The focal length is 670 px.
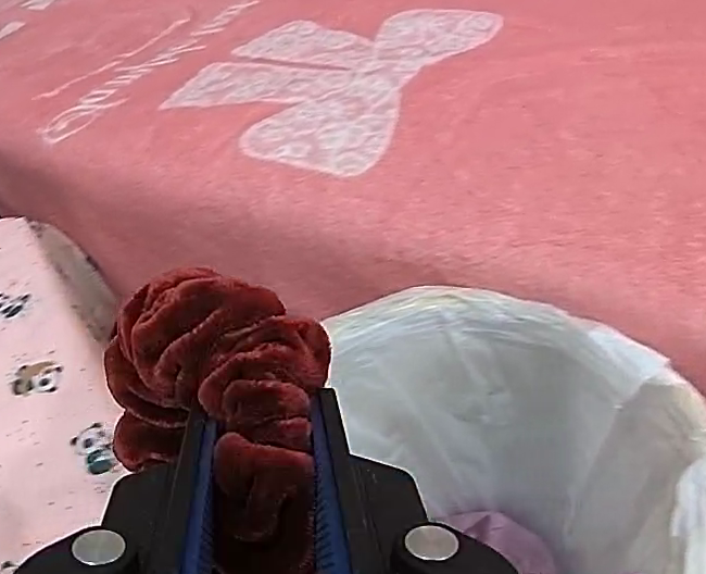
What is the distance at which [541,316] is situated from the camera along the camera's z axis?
34.6 centimetres

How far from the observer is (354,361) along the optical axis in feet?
1.209

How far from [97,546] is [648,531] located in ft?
1.062

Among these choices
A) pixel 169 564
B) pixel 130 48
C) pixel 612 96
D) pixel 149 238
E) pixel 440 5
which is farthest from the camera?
pixel 130 48

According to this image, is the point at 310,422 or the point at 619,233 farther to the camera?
the point at 619,233

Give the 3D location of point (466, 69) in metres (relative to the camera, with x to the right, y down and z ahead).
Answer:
(0.091, -0.167, 0.501)

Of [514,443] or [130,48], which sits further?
[130,48]

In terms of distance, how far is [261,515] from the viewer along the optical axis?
10.4 cm

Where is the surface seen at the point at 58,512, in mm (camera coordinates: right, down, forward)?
(-148, 118, 310)

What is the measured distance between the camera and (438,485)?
454mm

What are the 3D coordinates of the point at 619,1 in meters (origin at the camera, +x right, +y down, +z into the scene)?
(0.259, -0.262, 0.562)

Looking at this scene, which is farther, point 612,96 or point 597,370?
point 612,96

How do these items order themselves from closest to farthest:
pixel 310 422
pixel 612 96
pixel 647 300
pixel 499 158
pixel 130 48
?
pixel 310 422, pixel 647 300, pixel 499 158, pixel 612 96, pixel 130 48

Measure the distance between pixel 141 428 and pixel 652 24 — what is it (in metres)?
0.555

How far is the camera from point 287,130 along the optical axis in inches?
18.20

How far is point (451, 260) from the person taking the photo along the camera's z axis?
1.204ft

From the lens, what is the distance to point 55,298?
0.442m

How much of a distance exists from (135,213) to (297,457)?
0.429 m

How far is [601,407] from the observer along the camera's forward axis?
0.338 meters

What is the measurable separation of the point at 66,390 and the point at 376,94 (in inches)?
11.96

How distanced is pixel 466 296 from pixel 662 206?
12.9cm

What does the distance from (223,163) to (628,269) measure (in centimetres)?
27.1

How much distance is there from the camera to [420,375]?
0.390 m
